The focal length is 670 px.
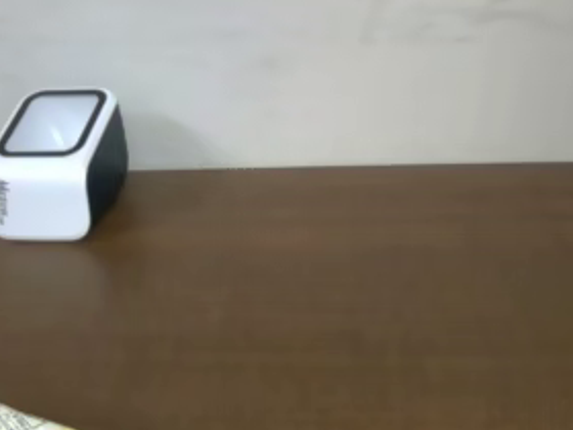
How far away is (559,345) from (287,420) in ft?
0.550

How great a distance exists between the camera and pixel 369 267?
18.60 inches

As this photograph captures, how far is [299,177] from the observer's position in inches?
24.26

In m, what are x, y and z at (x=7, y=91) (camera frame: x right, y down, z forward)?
(-0.262, -0.116, 0.643)

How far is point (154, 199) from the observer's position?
0.596 m

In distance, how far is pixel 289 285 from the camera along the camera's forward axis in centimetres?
45.8

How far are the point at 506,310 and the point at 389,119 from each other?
0.826 ft

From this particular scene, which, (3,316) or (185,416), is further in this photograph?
(3,316)

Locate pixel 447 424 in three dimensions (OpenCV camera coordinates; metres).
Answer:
(0.083, 0.107, 0.332)

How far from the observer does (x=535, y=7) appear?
0.551m

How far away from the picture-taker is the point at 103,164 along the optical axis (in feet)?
1.807

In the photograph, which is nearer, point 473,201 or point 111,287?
point 111,287

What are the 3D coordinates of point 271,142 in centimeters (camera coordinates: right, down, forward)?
(-1.3, -6.8, 63.6)

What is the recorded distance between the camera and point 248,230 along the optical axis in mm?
533

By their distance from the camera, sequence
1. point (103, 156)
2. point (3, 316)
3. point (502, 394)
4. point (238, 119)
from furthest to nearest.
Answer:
1. point (238, 119)
2. point (103, 156)
3. point (3, 316)
4. point (502, 394)

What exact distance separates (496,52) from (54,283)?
407mm

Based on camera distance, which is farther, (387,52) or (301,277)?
(387,52)

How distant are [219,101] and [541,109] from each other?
293 mm

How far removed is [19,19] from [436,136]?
15.37 inches

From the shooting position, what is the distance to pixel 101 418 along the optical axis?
14.03 inches

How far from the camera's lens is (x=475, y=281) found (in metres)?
0.446

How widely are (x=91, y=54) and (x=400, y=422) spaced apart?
0.445 meters

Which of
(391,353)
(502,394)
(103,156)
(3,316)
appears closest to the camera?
(502,394)
